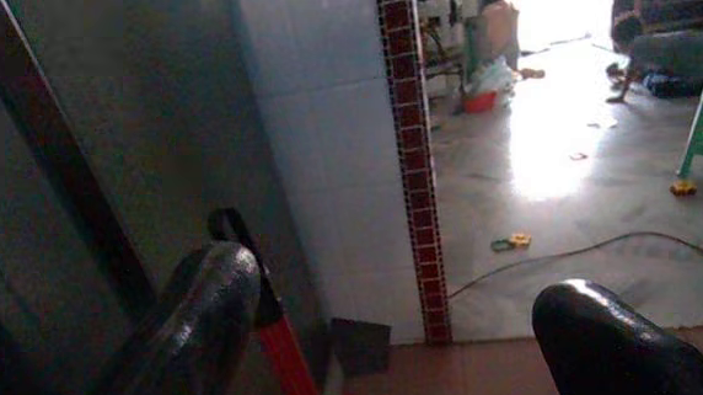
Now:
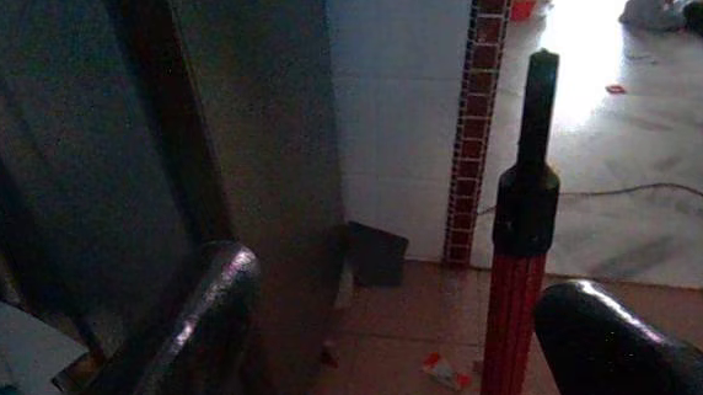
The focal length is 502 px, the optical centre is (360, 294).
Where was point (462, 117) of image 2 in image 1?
[410, 211]
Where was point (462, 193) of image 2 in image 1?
[427, 276]
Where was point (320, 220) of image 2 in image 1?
[291, 323]
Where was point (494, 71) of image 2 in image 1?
[427, 169]
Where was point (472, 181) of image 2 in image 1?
[434, 264]
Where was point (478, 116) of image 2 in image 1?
[424, 208]
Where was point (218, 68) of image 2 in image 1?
[152, 219]
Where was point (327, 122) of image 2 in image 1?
[287, 237]
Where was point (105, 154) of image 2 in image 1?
[70, 300]
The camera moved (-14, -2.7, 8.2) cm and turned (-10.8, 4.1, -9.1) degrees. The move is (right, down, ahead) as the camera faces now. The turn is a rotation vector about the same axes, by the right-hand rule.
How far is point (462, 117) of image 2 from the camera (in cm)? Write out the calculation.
Same point in image 1: (410, 211)
Lens distortion: small
Corrected for the turn = (410, 211) rotated by (10.8, -4.1, 9.1) degrees = (396, 117)
Disparity in x = 396 - 462 = -66 px
Pixels from centre = 396 - 360 = 36 px
Depth = (focal length * move right - pixels from centre * move ahead) / disparity = (502 * (-14) - 36 * 8.2) / (-66) = (-7028 - 295.2) / (-66) = -7323.2 / (-66) = 111.0 cm
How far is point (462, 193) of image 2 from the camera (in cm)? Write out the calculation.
Same point in image 1: (427, 276)
Lens distortion: small
Corrected for the turn = (427, 276) rotated by (10.8, -4.1, 9.1) degrees = (402, 189)
Disparity in x = 402 - 462 = -60 px
Pixels from centre = 402 - 360 = 42 px
Depth = (focal length * move right - pixels from centre * move ahead) / disparity = (502 * (-14) - 42 * 8.2) / (-60) = (-7028 - 344.4) / (-60) = -7372.4 / (-60) = 122.9 cm
